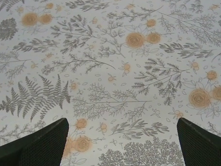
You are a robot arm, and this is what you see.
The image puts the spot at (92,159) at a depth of 345 mm.
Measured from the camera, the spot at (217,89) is 354 mm away.
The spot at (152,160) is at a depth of 328 mm.
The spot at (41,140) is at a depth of 103 mm.
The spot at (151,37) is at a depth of 417 mm.
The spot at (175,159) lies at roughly 322 mm from the camera.
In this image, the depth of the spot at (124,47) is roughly 418 mm.
